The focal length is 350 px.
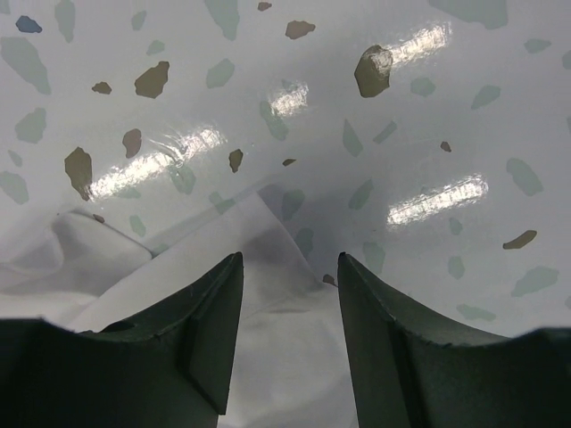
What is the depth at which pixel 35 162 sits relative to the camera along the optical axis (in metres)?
0.17

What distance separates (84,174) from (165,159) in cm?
4.3

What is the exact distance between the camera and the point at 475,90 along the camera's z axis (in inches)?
5.28

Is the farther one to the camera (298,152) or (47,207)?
(47,207)

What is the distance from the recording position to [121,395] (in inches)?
2.03

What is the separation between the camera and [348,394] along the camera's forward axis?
0.625ft

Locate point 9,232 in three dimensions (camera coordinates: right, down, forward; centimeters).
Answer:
(-14.9, 0.7, 18.2)

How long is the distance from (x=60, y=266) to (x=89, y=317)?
0.124 ft

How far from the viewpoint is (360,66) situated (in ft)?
0.45

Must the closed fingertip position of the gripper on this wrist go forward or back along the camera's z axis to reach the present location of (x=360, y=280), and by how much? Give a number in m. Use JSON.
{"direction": "back", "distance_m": 0.041}

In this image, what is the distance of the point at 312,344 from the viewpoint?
181mm

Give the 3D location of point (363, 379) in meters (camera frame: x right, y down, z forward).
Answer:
(0.020, 0.044, 0.097)

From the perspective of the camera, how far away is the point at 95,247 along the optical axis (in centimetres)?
17.9

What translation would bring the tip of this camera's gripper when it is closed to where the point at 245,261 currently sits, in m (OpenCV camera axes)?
(-0.021, 0.002, 0.017)

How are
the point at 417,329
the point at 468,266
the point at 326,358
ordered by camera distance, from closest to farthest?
the point at 417,329, the point at 468,266, the point at 326,358

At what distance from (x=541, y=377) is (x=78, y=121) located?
7.20 inches

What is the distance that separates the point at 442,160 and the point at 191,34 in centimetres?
11.4

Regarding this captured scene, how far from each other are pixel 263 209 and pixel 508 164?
105 mm

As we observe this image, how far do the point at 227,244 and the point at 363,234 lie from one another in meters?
0.06

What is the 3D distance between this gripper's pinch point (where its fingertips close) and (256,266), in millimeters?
24

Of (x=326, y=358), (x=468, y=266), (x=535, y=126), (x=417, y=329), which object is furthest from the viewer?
(x=326, y=358)

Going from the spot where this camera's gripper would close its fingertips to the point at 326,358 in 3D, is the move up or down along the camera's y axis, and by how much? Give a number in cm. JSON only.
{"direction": "down", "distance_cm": 5.5}

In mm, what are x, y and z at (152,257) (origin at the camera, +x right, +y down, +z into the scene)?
(-71, 19, 176)

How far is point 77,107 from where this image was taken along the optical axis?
155 mm

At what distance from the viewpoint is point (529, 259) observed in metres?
0.15

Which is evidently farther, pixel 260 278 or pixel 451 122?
pixel 260 278
